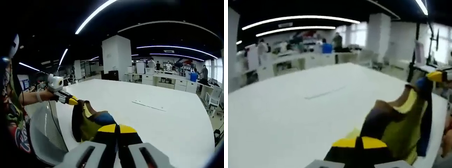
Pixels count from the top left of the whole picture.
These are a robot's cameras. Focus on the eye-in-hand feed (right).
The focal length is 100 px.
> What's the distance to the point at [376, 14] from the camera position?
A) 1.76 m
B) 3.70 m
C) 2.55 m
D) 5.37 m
B)
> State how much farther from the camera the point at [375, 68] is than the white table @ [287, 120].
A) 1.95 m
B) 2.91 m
B)
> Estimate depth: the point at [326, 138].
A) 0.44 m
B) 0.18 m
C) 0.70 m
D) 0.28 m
D)
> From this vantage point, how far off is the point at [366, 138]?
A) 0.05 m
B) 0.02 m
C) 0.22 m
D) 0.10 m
D)
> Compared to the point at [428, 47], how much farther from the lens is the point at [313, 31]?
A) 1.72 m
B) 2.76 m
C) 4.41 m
B)
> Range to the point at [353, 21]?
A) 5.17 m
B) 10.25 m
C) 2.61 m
A)
